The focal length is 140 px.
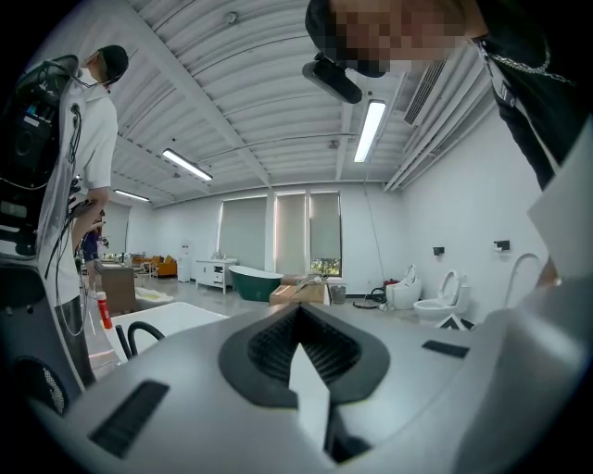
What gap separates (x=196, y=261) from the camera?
3152mm

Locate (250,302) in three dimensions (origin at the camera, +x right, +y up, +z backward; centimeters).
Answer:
(-96.4, -129.9, -257.5)

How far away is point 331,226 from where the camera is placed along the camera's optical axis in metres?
3.288

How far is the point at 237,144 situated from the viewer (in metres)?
1.910

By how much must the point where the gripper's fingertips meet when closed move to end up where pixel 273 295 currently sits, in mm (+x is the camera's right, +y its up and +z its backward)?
(-342, -728, -1667)

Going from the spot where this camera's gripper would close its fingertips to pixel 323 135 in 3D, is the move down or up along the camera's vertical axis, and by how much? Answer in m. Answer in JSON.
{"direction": "up", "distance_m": 1.471}

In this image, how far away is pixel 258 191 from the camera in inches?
142.67

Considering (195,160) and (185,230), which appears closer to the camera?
(195,160)

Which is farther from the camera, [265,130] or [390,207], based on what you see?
[390,207]

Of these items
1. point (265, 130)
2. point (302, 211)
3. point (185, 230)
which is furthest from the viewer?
point (185, 230)

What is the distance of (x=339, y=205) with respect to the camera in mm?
3273

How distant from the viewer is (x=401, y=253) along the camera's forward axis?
2800mm

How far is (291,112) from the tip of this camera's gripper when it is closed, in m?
2.229

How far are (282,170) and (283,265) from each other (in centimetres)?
225.4

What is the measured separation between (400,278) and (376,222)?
4.660 ft

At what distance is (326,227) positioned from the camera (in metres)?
3.306

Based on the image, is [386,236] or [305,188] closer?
[386,236]

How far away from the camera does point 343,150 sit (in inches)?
79.28

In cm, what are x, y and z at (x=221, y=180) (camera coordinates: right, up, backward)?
(-203.6, 153.6, -328.0)

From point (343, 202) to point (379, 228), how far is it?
1.052 meters

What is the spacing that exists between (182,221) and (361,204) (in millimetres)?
5593

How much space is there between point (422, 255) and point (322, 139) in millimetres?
2851

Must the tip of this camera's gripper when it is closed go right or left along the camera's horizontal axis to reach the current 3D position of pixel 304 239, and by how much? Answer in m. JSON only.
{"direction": "right", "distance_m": 0.128}

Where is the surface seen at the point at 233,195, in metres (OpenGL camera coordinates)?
(-1.916, 1.229, -3.767)

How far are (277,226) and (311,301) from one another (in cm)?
228.2

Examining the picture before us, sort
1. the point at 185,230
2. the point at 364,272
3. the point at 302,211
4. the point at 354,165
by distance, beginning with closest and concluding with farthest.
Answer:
the point at 354,165 < the point at 364,272 < the point at 302,211 < the point at 185,230

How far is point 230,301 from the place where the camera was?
99.50 inches
